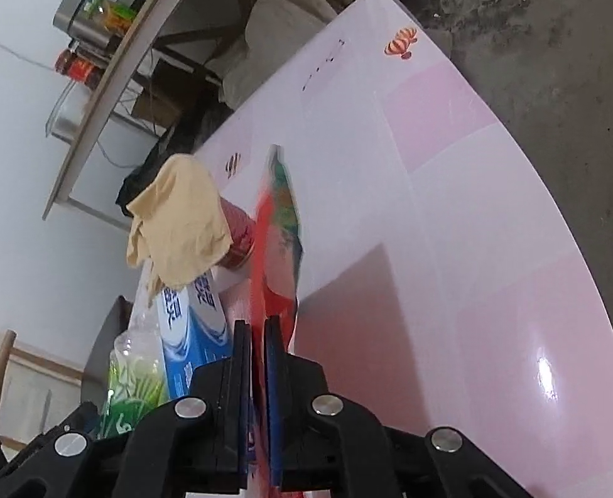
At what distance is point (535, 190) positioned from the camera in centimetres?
17.1

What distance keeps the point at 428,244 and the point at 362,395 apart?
0.296 ft

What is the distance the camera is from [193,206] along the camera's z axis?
287mm

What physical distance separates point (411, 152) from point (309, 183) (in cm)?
11.0

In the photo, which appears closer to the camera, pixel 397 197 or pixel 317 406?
pixel 317 406

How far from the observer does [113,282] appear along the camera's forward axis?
1.684 metres

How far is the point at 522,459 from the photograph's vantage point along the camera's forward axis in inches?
4.74

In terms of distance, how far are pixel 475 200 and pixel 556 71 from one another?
76.3 centimetres

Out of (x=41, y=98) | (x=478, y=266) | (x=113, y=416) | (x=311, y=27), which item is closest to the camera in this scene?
(x=478, y=266)

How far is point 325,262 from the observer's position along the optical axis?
27.5 cm

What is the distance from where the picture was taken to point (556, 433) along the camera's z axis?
4.56 inches

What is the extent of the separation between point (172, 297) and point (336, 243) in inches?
5.27

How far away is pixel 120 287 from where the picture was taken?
169.5cm

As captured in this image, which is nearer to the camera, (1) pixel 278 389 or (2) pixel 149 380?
(1) pixel 278 389

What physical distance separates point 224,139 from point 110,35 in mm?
443

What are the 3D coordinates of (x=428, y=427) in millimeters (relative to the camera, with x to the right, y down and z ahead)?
(59, 82, 161)

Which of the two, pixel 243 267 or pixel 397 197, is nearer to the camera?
pixel 397 197

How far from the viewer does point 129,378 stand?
0.347 m

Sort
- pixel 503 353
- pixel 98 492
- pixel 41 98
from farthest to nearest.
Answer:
1. pixel 41 98
2. pixel 503 353
3. pixel 98 492

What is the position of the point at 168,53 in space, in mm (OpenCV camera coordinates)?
(-706, -1044, 1772)

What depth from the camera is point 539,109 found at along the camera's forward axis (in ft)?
2.264

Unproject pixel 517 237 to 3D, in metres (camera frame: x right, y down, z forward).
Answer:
(0.104, -0.005, 0.170)

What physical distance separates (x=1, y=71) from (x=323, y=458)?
8.714 feet
